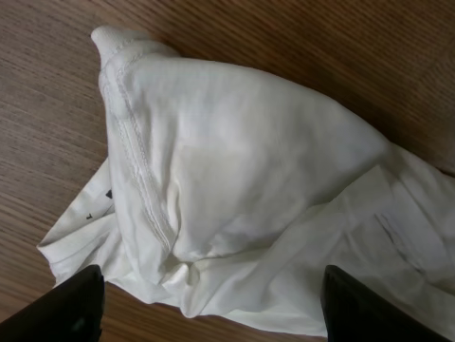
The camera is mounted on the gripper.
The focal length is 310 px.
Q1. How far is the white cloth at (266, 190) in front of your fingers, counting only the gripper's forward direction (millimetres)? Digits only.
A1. 71

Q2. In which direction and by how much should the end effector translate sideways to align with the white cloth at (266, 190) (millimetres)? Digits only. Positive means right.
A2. 28

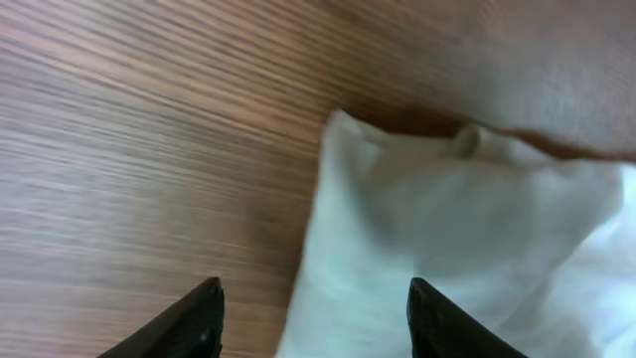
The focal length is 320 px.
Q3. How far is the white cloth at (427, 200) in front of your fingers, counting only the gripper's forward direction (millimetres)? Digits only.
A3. 51

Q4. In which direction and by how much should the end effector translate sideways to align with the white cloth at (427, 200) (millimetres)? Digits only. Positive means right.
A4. 48

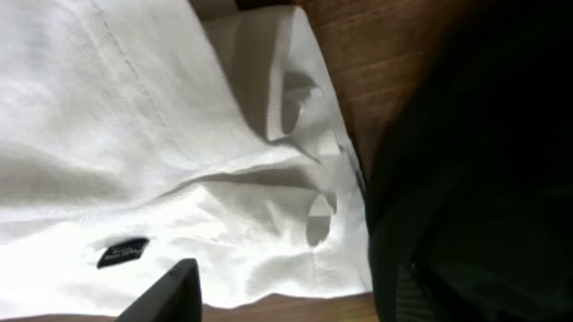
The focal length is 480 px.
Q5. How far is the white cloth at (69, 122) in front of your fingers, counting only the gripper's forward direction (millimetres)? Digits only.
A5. 37

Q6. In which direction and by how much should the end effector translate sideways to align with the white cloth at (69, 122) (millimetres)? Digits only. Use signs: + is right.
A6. -61

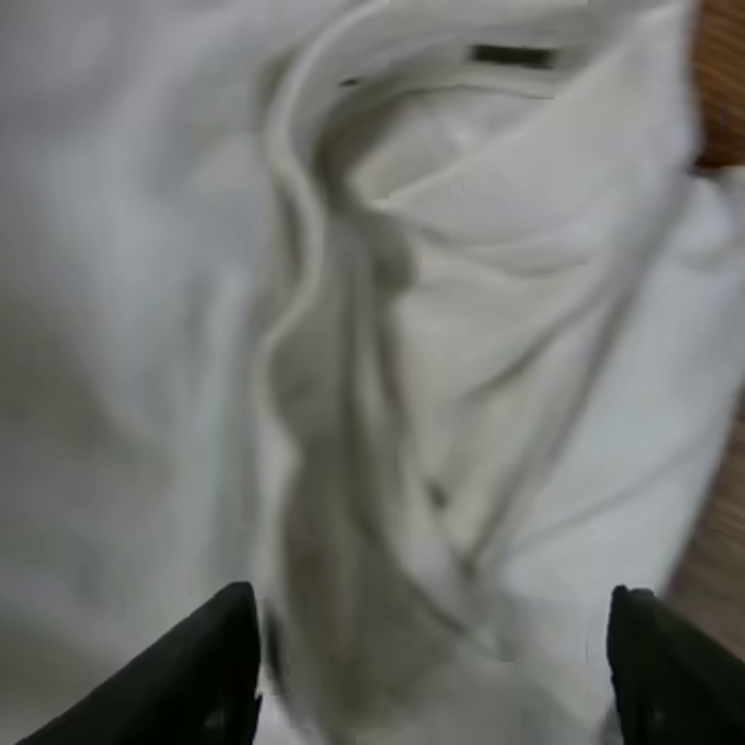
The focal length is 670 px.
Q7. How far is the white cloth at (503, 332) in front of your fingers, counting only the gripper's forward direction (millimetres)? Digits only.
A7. 55

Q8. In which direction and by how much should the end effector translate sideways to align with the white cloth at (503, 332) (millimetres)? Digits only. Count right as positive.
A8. 11

